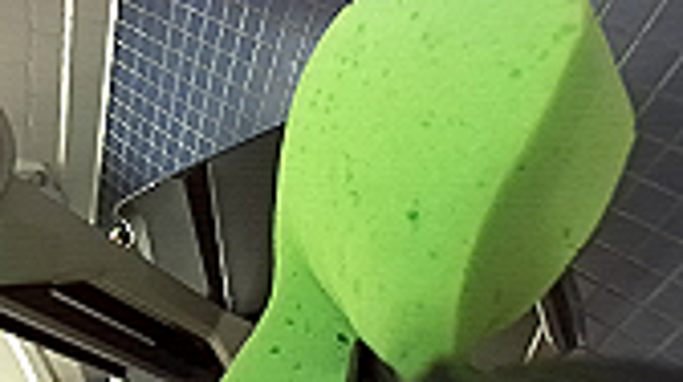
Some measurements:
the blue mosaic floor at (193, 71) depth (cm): 84
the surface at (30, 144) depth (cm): 94
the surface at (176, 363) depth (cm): 33
